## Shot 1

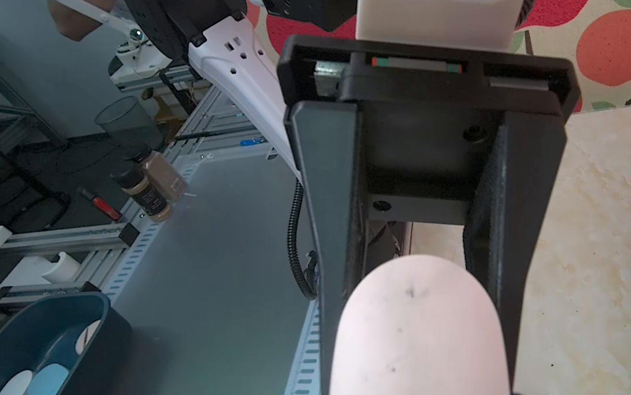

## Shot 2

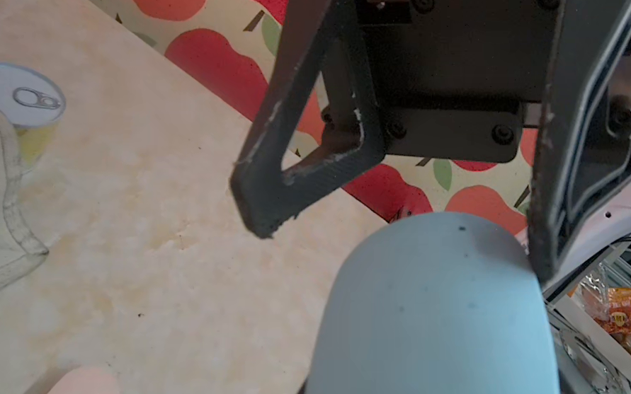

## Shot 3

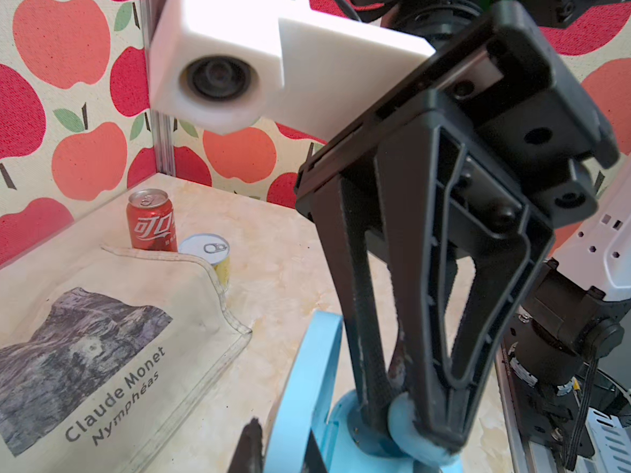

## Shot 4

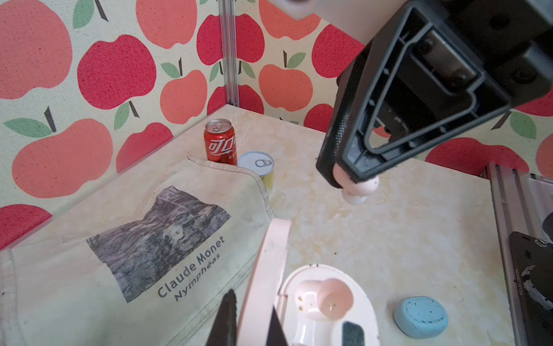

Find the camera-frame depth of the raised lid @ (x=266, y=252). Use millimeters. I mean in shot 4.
90
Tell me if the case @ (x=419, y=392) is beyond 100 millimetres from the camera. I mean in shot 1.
no
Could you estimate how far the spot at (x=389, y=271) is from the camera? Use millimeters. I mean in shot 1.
89
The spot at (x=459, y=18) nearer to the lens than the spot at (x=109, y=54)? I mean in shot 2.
yes
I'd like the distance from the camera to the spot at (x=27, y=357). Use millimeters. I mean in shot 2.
417
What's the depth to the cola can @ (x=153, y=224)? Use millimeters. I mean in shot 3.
481
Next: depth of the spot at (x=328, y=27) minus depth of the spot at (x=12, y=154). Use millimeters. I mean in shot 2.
-295
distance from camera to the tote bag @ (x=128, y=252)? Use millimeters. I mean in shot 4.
302
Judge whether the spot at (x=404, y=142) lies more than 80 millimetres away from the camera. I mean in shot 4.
yes
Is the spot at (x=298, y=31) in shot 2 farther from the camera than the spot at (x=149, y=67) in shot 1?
no
